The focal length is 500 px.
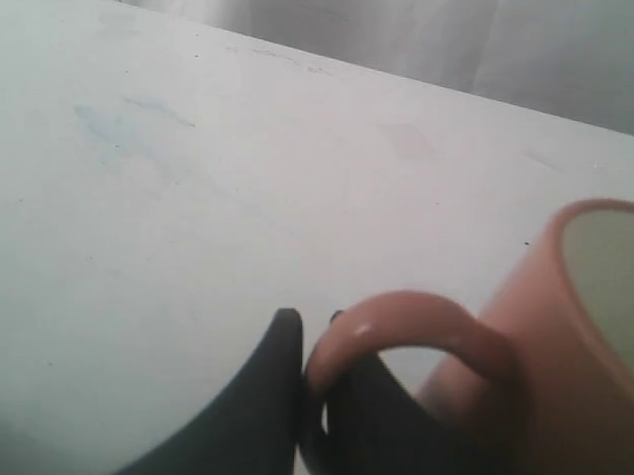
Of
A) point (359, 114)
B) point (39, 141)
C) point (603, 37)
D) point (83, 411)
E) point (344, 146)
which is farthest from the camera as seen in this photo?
point (603, 37)

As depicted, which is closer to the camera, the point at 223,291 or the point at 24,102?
the point at 223,291

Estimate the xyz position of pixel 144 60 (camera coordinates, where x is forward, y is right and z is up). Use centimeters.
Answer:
(38.7, -13.5, 13.9)

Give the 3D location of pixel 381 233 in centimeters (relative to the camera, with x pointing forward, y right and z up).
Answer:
(24.6, 3.2, 0.2)

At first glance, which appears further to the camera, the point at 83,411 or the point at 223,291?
the point at 223,291

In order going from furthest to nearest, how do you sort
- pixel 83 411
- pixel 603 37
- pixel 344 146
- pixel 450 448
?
pixel 603 37
pixel 344 146
pixel 83 411
pixel 450 448

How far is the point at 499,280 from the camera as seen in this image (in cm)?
23.0

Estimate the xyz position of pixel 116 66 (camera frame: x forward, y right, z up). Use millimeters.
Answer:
(370, -149, 128)

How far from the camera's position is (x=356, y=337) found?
9.0 centimetres

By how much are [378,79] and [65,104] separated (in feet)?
0.807

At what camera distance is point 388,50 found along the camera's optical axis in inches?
20.11

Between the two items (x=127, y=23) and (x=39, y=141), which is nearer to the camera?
(x=39, y=141)

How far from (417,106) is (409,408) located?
1.114 ft

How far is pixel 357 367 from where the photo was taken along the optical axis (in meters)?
0.092

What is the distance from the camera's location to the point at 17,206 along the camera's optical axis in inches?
8.89

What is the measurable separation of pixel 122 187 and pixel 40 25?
0.862 feet

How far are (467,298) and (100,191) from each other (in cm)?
17.9

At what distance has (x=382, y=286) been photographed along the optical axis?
21.6cm

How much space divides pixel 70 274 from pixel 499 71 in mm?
439

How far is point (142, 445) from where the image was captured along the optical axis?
148 mm

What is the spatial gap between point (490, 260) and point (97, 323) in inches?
6.84

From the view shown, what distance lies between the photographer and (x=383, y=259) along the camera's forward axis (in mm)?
231

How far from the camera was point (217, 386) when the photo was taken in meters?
0.166
